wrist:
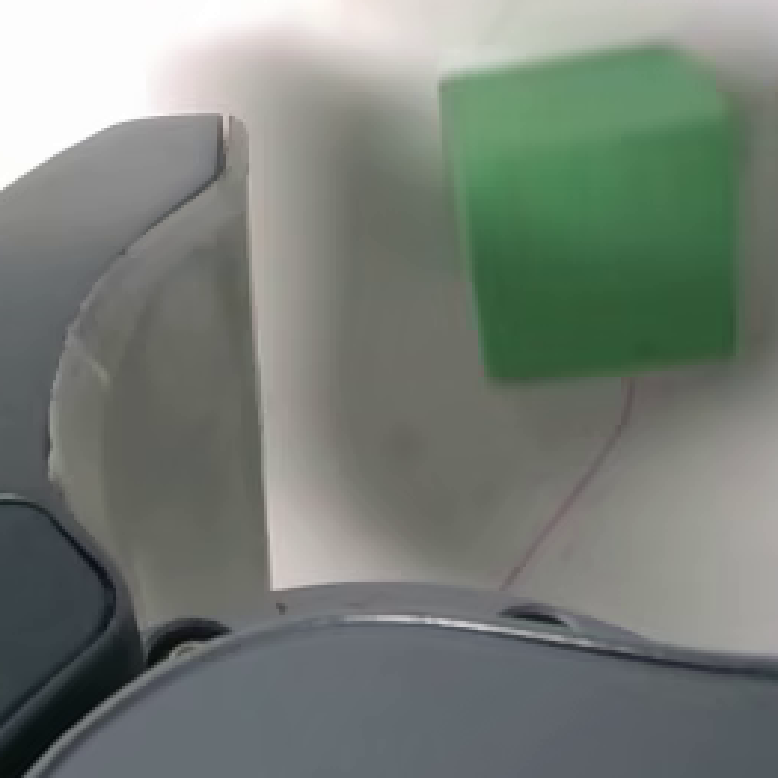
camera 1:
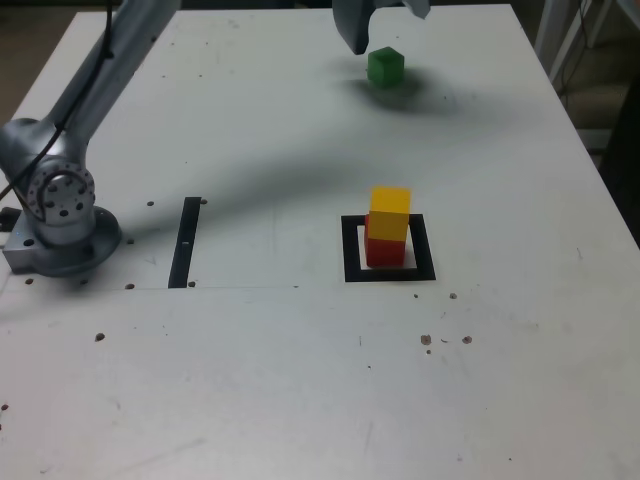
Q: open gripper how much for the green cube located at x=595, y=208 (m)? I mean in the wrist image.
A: My estimate is 0.04 m.
